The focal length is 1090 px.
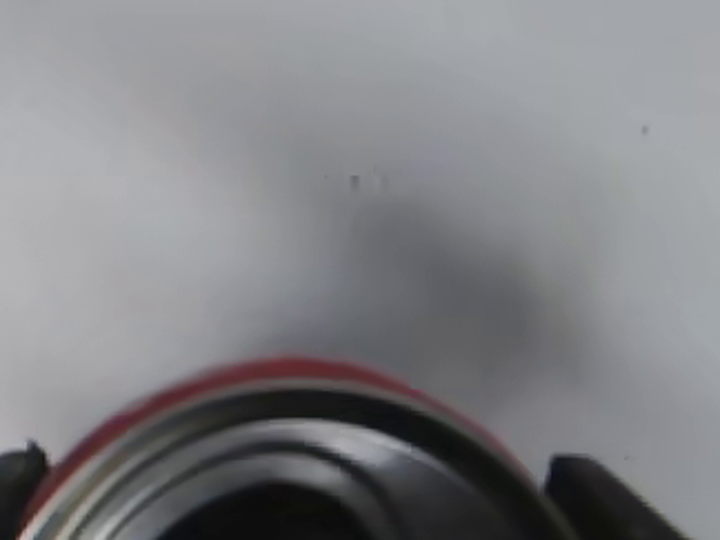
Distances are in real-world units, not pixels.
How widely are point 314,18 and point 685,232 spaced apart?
0.108m

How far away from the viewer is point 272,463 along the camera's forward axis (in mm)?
90

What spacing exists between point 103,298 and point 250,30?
0.075 metres

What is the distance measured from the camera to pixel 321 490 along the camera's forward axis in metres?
0.090

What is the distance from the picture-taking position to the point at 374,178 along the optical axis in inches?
10.65

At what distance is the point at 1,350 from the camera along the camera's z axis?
0.820 feet

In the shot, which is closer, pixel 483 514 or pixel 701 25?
pixel 483 514

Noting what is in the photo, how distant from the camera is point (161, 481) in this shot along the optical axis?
0.088 m

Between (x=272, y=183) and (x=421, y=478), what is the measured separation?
180 mm

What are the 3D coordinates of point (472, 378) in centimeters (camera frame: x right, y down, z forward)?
(2.7, 2.7, 27.1)

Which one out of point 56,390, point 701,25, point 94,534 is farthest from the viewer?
point 701,25

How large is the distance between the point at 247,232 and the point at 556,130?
8.3 centimetres

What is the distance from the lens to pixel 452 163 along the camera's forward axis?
0.274 m

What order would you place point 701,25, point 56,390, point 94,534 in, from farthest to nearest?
point 701,25 > point 56,390 > point 94,534

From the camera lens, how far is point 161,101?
0.859ft

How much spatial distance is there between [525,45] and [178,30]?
0.088 metres

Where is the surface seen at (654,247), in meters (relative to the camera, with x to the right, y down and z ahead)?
(0.074, -0.006, 0.282)

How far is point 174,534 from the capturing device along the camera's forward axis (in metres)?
0.087

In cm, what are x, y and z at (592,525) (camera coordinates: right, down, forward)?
(2.1, 2.4, 10.4)

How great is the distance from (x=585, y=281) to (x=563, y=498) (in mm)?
172

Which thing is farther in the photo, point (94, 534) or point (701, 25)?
point (701, 25)

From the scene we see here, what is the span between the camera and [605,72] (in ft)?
0.931

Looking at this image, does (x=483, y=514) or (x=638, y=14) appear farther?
(x=638, y=14)
